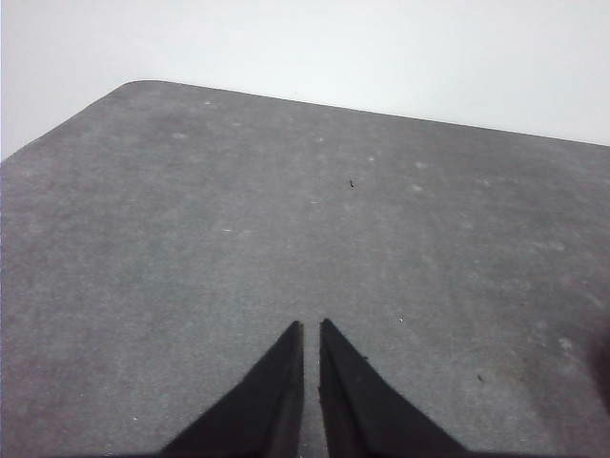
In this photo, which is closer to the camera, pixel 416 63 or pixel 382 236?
pixel 382 236

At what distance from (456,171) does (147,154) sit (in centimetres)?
37.0

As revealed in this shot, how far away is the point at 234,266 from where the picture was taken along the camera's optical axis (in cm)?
33.2

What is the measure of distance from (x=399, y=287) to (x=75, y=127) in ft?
1.371

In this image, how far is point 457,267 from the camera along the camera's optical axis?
370mm

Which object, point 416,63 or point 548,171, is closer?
point 548,171

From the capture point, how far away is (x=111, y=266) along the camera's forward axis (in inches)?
12.36

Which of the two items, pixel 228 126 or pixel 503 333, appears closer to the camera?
pixel 503 333

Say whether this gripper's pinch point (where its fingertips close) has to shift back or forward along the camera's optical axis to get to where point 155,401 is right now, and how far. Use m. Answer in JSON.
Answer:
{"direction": "forward", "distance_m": 0.107}

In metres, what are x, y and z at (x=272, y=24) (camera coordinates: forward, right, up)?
(0.641, -0.059, 0.302)

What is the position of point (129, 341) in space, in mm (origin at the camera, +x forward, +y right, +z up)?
(261, -110, -67)

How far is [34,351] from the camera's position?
9.70 inches

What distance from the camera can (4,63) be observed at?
0.680 meters

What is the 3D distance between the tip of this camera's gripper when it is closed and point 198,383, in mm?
147

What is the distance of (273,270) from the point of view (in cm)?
33.3

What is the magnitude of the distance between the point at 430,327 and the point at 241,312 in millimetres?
131

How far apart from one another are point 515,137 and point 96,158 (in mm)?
607

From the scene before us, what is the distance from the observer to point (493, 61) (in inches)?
26.04

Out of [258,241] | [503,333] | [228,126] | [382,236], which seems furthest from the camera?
[228,126]

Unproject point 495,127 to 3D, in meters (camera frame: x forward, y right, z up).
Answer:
(0.720, 0.303, 0.169)

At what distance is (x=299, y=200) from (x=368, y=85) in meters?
0.340

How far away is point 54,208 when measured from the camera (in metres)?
0.365

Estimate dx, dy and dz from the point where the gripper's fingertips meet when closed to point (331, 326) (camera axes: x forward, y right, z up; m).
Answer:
(-0.007, 0.004, 0.004)

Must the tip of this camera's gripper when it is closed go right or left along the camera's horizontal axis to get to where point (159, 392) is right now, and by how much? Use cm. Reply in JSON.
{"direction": "left", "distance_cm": 8.3}

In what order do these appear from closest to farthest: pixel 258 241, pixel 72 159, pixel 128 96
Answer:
pixel 258 241 → pixel 72 159 → pixel 128 96

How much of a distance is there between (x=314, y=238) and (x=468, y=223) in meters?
0.168

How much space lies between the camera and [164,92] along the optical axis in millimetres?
657
